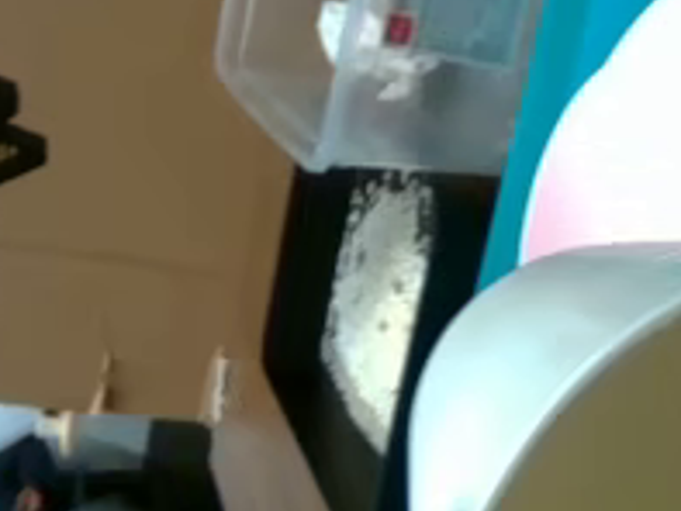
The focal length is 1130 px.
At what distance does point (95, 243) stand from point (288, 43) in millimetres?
398

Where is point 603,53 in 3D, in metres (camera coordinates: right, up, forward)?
(0.106, 0.082, 0.441)

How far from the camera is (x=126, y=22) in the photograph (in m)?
1.020

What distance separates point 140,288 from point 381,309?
0.521 metres

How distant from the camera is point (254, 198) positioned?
3.571ft

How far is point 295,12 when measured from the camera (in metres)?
0.746

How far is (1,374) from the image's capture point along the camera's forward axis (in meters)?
1.097

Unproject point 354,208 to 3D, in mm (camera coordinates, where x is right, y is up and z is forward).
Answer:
(10, 30, 698)

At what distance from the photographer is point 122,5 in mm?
1014

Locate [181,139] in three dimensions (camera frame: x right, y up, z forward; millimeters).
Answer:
(-146, 109, 1062)

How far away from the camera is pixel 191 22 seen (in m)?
1.032

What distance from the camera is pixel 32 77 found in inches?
40.01

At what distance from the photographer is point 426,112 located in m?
0.471

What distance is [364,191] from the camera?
26.80 inches
